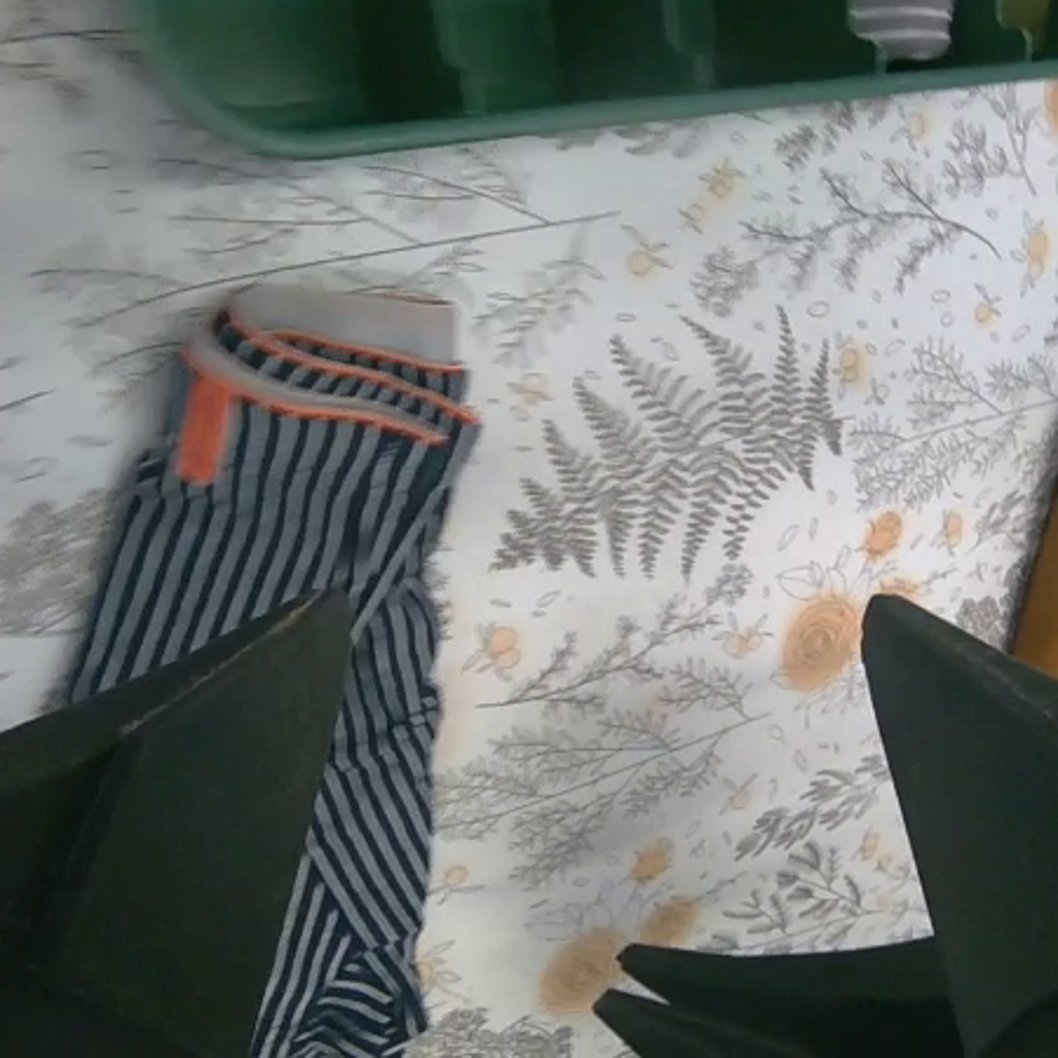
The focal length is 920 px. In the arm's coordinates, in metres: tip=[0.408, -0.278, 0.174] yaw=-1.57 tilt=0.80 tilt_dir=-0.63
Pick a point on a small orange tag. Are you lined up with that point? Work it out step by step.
Small orange tag: at (205, 423)
Spot straight below the gripper: (376, 472)
Error right in the picture ≈ -0.041 m
Error up in the picture ≈ 0.016 m
Picture right, in the arm's axes = (cos(yaw), sin(yaw)) = (cos(-1.57), sin(-1.57)) = (0.001, -1.000)
Picture up, in the arm's axes = (-sin(yaw), cos(yaw)) = (1.000, 0.001)
Move = error right * picture right + error up * picture up = -0.041 * (0.001, -1.000) + 0.016 * (1.000, 0.001) = (0.016, 0.041) m
New position = tip + move = (0.408, -0.278) + (0.016, 0.041) = (0.424, -0.237) m
Distance to move = sqrt(0.016^2 + 0.041^2) = 0.044 m
Lined up (within 0.02 m)? 0.044 >= 0.02, so no
